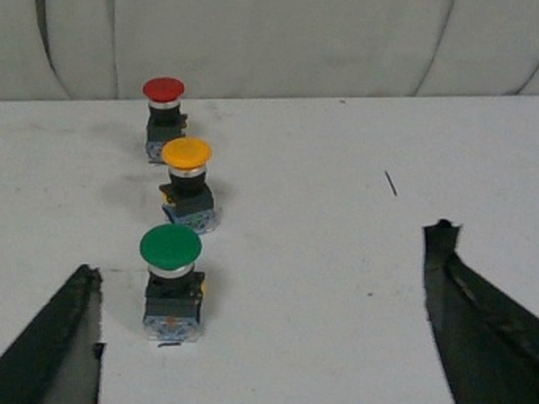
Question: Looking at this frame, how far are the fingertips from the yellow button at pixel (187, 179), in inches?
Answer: My estimate: 14.8 inches.

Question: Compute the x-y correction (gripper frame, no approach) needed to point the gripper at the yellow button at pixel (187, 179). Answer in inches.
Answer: Go 0.3 inches to the left and 7.9 inches down.

